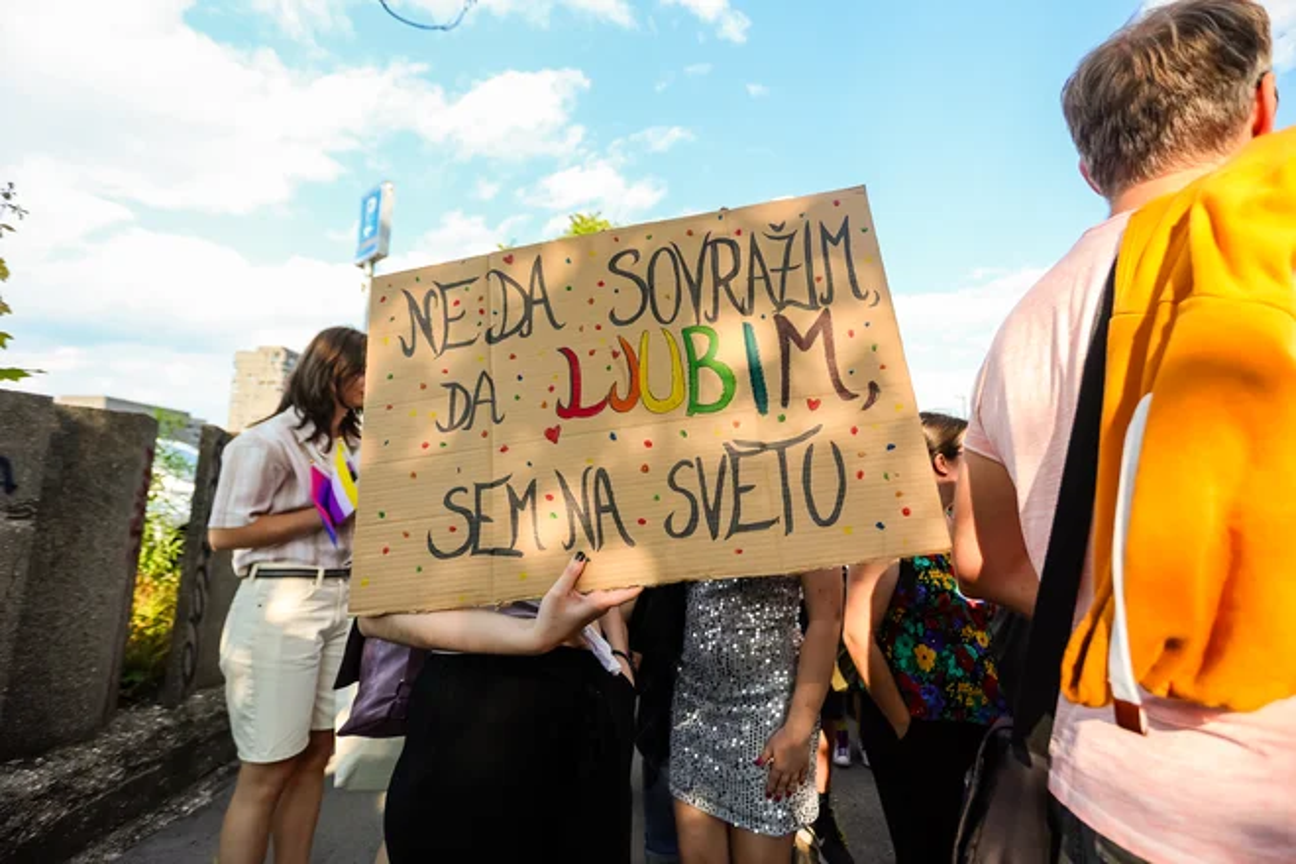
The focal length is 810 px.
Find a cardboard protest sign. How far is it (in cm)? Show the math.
Position in the image: (641, 413)
Edges: (364, 460), (900, 366)
Size in the image = √((900 − 364)² + (460 − 366)²) = 544 px
True size ≈ 79.0 cm
Distance = focal length × true size ÷ size in the image = 810 × 79.0 ÷ 544 = 117.6 cm
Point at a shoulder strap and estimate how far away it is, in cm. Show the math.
Position in the image: (1065, 544)
Edges: (1029, 737), (1112, 266)
Size in the image = √((1112 − 1029)² + (737 − 266)²) = 478 px
True size ≈ 51.4 cm
Distance = focal length × true size ÷ size in the image = 810 × 51.4 ÷ 478 = 87.1 cm
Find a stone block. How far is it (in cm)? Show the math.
Position in the image: (201, 586)
Edges: (183, 700), (215, 427)
Size in the image = √((215 − 183)² + (700 − 427)²) = 275 px
True size ≈ 97.2 cm
Distance = focal length × true size ÷ size in the image = 810 × 97.2 ÷ 275 = 286.3 cm
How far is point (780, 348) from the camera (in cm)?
118.0
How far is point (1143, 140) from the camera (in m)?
0.97
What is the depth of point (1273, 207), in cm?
75.1
